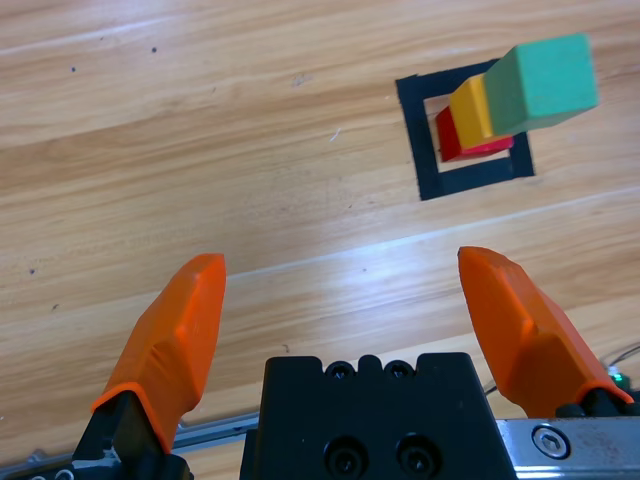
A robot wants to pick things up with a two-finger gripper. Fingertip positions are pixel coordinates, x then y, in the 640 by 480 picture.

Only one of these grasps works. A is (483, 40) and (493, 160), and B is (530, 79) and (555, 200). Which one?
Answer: A

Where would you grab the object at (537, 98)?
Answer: [[521, 24], [531, 165]]

